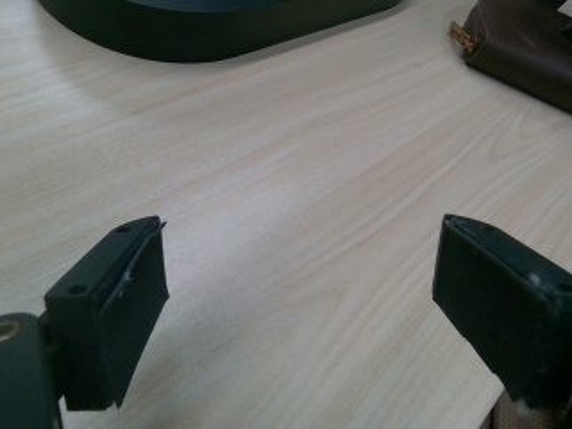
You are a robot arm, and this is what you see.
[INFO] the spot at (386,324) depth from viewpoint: 16.0 centimetres
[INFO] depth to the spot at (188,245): 15.1 centimetres
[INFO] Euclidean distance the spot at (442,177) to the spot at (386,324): 9.6 centimetres
